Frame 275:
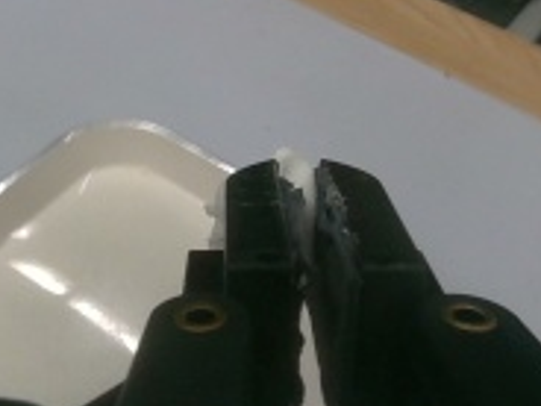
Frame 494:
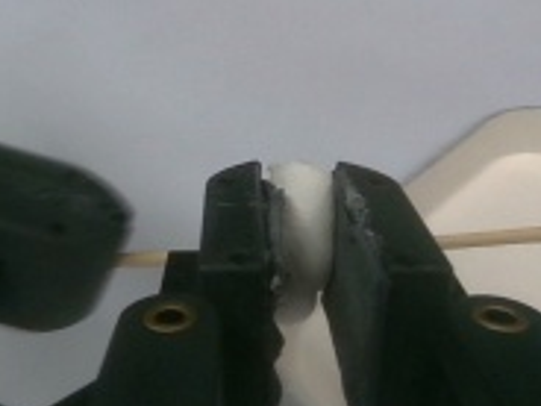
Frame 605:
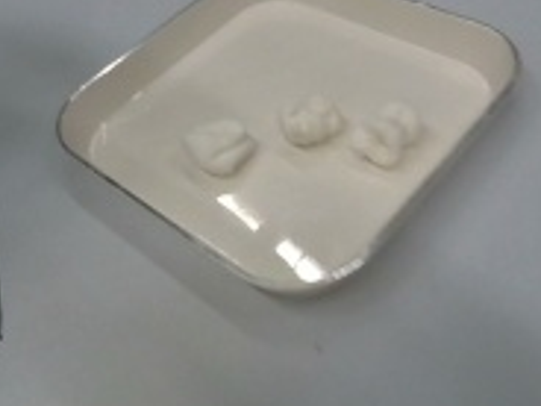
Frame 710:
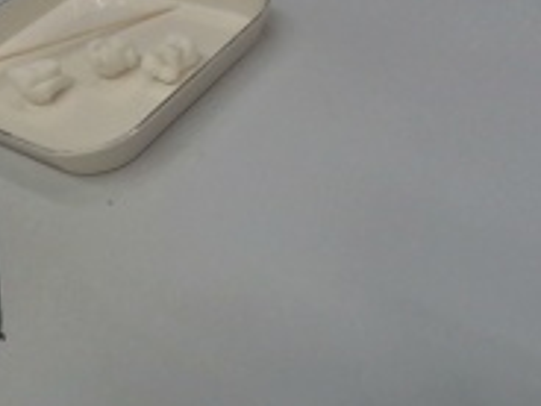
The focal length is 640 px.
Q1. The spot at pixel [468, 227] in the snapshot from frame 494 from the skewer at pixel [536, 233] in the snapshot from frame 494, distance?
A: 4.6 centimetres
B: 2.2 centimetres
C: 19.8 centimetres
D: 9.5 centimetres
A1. B

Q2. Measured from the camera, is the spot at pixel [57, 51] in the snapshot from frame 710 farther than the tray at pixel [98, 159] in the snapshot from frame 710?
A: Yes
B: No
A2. A

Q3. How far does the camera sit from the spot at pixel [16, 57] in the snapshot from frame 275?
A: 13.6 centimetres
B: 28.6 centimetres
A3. B

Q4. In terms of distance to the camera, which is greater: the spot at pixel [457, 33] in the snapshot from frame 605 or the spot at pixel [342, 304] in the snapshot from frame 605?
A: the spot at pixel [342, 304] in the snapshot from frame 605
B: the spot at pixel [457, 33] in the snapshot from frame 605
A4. B

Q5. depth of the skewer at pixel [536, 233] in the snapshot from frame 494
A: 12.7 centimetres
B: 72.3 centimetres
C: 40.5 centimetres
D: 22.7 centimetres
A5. D

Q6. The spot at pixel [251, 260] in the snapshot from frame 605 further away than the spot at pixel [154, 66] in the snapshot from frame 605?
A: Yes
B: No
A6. B

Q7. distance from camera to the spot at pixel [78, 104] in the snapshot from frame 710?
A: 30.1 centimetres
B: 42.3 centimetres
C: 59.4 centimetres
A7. A

